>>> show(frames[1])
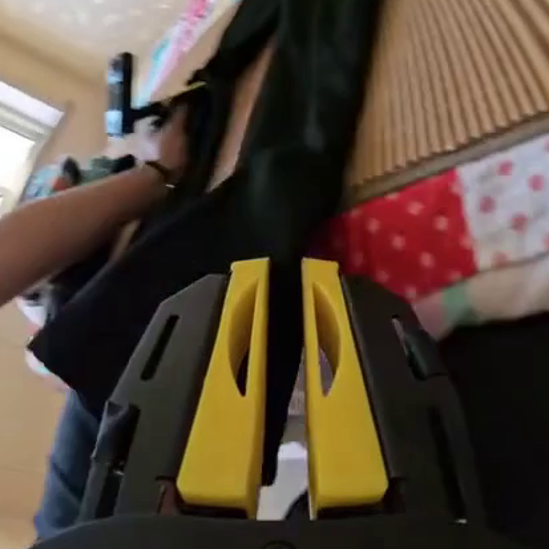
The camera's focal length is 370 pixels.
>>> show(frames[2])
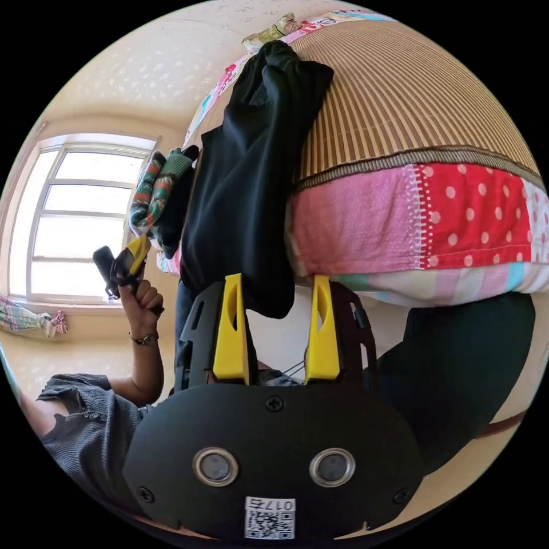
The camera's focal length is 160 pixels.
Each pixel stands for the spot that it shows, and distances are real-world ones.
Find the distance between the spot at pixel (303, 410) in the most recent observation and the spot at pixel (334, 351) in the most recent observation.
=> 0.03 m
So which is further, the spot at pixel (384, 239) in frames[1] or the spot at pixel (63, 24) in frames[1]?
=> the spot at pixel (63, 24) in frames[1]
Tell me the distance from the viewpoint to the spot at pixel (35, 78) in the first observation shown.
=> 1.86 m
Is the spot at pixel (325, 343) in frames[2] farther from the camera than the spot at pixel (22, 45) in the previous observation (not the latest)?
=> no
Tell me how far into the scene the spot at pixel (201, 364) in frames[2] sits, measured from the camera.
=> 0.06 m
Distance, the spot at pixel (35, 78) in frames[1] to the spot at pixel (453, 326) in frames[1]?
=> 2.60 m
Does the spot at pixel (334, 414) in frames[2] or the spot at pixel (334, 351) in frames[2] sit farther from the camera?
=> the spot at pixel (334, 351) in frames[2]
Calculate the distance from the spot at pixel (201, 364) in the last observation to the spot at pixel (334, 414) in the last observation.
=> 0.06 m
